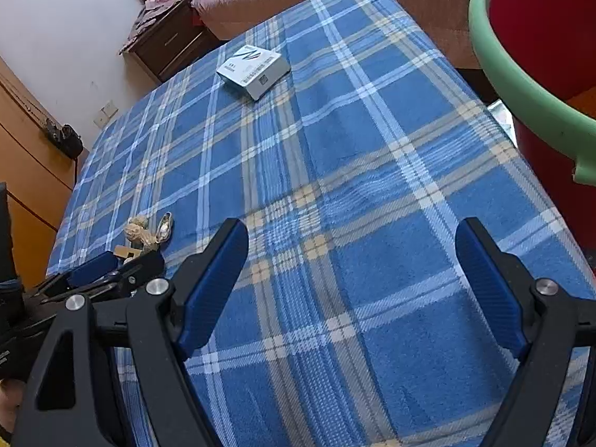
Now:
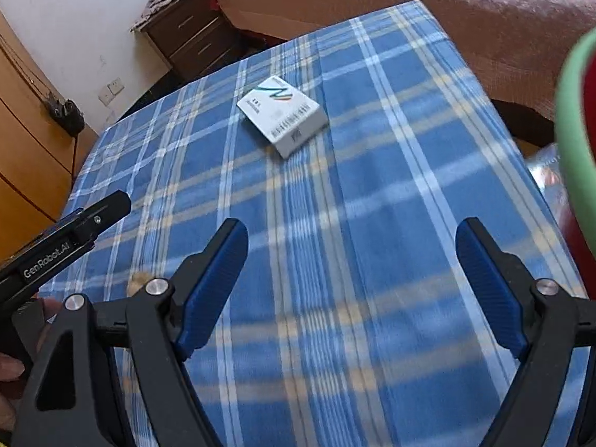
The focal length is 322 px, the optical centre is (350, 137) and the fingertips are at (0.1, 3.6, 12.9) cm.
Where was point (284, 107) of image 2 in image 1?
[254, 62]
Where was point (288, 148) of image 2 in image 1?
[258, 93]
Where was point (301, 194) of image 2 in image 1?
[268, 121]
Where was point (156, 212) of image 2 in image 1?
[151, 170]
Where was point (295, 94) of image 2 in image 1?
[263, 52]
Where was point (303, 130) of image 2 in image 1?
[269, 75]
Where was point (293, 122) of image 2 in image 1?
[260, 70]
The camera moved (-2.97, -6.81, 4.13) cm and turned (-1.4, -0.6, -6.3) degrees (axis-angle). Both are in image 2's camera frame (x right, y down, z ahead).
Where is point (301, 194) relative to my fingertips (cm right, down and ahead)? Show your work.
Match in image 1: (268, 121)
Lens distortion: small
With the camera's turn undone = (268, 121) rotated by (1.4, 0.6, 6.3) degrees = (274, 104)
Disparity in y = 104 − 194 = -90 px
Pixels from centre = 104 − 137 = -33 px
Depth = (focal length × move down − pixels from centre × move ahead) / disparity = (322 × (-6.81) − (-33) × 4.13) / (-90) = (-2192.82 − (-136.29)) / (-90) = -2056.53 / (-90) = 22.9 cm
Right of the camera = (x − centre x) × depth / focal length = (301 − 350) × 22.9 / 322 = -3.5 cm
Down from the camera = (y − centre y) × depth / focal length = (194 − 137) × 22.9 / 322 = 4.1 cm
Offset = (right, down, depth) − fingertips = (-3.5, 4.1, 22.9) − (0.1, 3.6, 12.9) = (-3.6, 0.5, 10.0) cm
Between the fingers? no
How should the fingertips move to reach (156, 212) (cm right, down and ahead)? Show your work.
Match in image 1: (151, 170)
Lens distortion: too large to triangulate
Depth by eye ≈ 26.5 cm
Right of the camera ≈ -18.8 cm
Down from the camera ≈ 7.3 cm
Offset = (right, down, depth) − fingertips = (-18.8, 7.3, 26.5) − (0.1, 3.6, 12.9) = (-18.9, 3.7, 13.6) cm
Between the fingers? no
